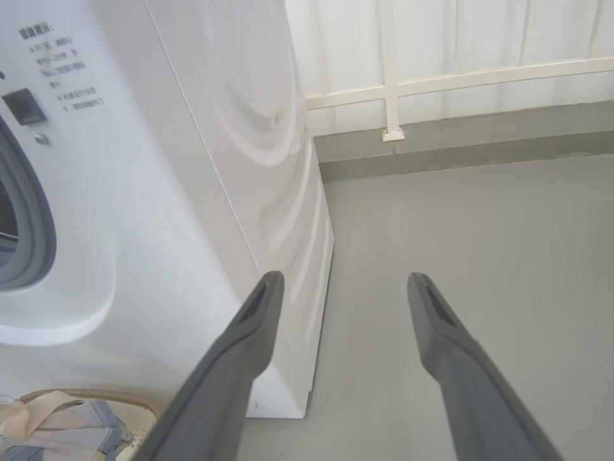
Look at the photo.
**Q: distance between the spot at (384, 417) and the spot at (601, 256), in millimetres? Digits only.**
488

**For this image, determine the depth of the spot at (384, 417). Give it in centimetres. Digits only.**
41.0

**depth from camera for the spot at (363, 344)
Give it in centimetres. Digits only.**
50.8

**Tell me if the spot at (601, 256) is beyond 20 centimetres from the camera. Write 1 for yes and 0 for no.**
1

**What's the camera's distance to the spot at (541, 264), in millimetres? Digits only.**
537

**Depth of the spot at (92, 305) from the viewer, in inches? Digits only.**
13.2

